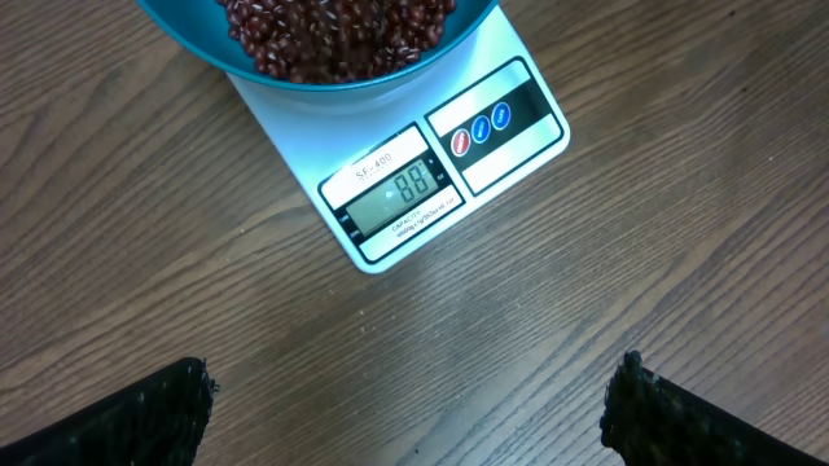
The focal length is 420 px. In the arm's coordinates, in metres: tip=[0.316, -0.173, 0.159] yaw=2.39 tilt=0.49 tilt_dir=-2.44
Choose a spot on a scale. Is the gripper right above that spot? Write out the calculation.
Scale: at (499, 136)
Going straight down, the gripper lands at: (397, 295)
Gap right in the picture ≈ 0.060 m
Gap up in the picture ≈ 0.096 m
Picture right, in the arm's axes = (cos(yaw), sin(yaw)) = (cos(2.39), sin(2.39)) = (-0.731, 0.683)
Picture up, in the arm's axes = (-sin(yaw), cos(yaw)) = (-0.683, -0.731)
Move = gap right × picture right + gap up × picture up = 0.060 × (-0.731, 0.683) + 0.096 × (-0.683, -0.731) = (-0.109, -0.029) m
Target = tip + move = (0.316, -0.173) + (-0.109, -0.029) = (0.207, -0.202) m
Distance to move = √((-0.109)² + (-0.029)²) = 0.113 m
Lined up (within 0.02 m)? 0.113 ≥ 0.02, so no
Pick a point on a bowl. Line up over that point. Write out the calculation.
Bowl: at (324, 71)
Going straight down, the gripper lands at: (397, 295)
Gap right in the picture ≈ -0.038 m
Gap up in the picture ≈ 0.118 m
Picture right, in the arm's axes = (cos(yaw), sin(yaw)) = (cos(2.39), sin(2.39)) = (-0.731, 0.683)
Picture up, in the arm's axes = (-sin(yaw), cos(yaw)) = (-0.683, -0.731)
Move = gap right × picture right + gap up × picture up = -0.038 × (-0.731, 0.683) + 0.118 × (-0.683, -0.731) = (-0.053, -0.112) m
Target = tip + move = (0.316, -0.173) + (-0.053, -0.112) = (0.263, -0.285) m
Distance to move = √((-0.053)² + (-0.112)²) = 0.124 m
Lined up before the move (within 0.02 m)? 0.124 ≥ 0.02, so no
